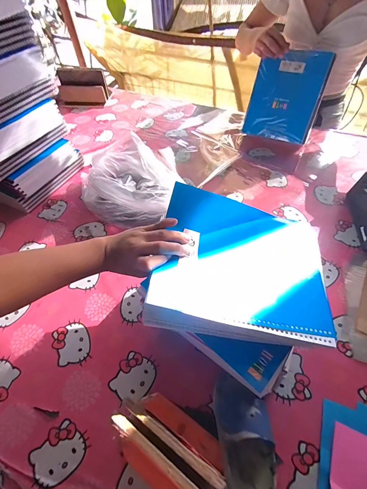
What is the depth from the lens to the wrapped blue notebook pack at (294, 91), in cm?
82.6
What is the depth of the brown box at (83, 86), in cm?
111.7
